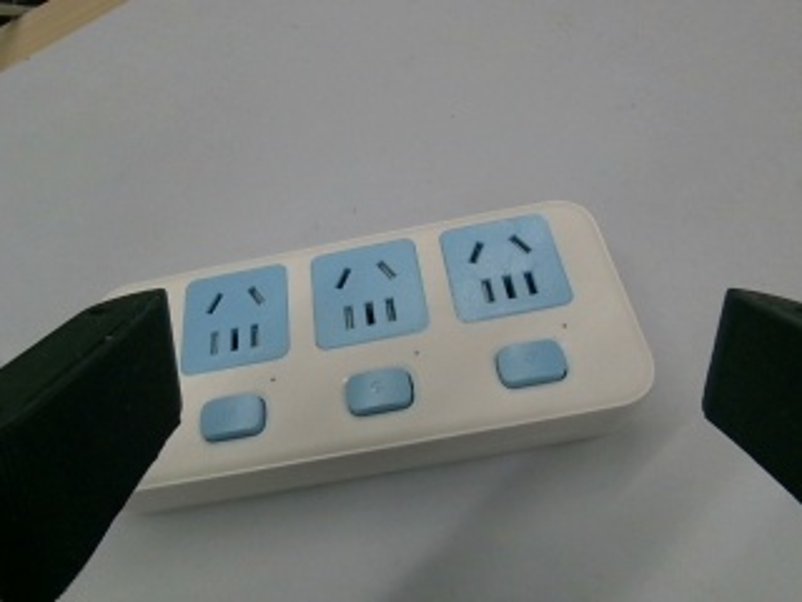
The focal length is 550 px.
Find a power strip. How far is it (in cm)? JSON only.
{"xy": [434, 344], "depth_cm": 15.6}
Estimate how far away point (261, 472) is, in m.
0.147
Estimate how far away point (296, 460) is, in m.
0.145
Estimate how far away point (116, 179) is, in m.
0.252
